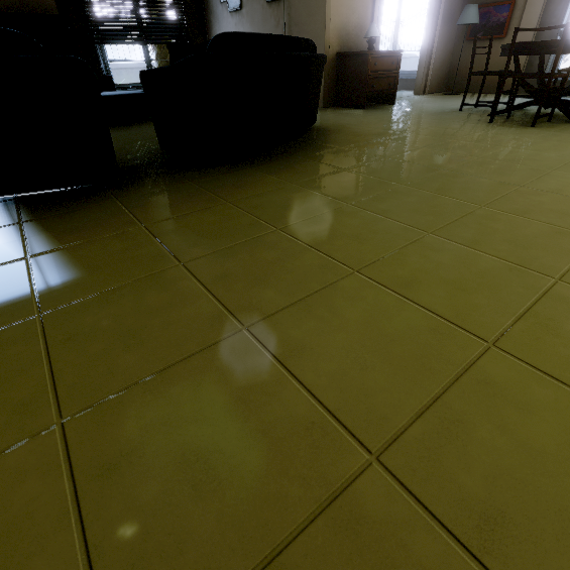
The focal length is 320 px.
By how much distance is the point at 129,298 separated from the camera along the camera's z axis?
115 centimetres

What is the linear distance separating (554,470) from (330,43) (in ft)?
20.1

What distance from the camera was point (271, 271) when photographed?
126 centimetres

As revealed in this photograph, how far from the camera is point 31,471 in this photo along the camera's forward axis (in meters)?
0.67

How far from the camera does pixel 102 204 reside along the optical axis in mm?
1937

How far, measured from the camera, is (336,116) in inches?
184

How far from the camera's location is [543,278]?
3.82ft

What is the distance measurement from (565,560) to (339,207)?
1.53 m

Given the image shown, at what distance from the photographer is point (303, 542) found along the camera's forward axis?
1.85ft

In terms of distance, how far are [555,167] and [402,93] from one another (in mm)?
6452

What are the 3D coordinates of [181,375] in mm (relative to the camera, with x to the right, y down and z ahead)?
(-274, 237, 858)

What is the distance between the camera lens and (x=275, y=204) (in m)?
1.85

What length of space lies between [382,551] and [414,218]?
4.66 feet

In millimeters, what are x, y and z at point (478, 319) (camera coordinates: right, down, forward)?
(596, 103, 1002)

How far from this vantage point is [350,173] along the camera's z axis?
2.31 meters

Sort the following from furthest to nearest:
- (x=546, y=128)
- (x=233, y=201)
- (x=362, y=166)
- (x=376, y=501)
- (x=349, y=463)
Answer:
1. (x=546, y=128)
2. (x=362, y=166)
3. (x=233, y=201)
4. (x=349, y=463)
5. (x=376, y=501)

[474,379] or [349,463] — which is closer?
[349,463]

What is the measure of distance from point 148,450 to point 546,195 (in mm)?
2285

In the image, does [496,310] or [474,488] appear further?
[496,310]

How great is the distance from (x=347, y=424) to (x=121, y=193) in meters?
2.04

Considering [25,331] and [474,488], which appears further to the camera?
[25,331]

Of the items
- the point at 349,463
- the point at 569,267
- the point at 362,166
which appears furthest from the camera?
the point at 362,166

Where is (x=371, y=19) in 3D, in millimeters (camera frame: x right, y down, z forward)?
(1476, -4528, 5334)
